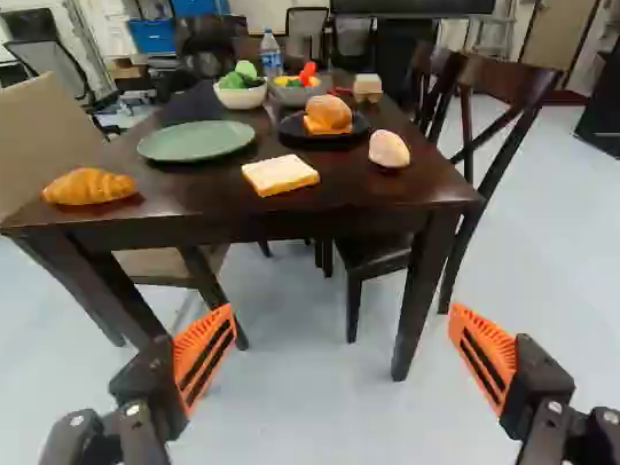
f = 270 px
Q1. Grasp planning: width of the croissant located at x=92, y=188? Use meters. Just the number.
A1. 0.061

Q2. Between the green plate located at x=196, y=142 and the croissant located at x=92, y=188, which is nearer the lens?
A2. croissant

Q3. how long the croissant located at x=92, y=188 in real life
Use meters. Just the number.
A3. 0.146

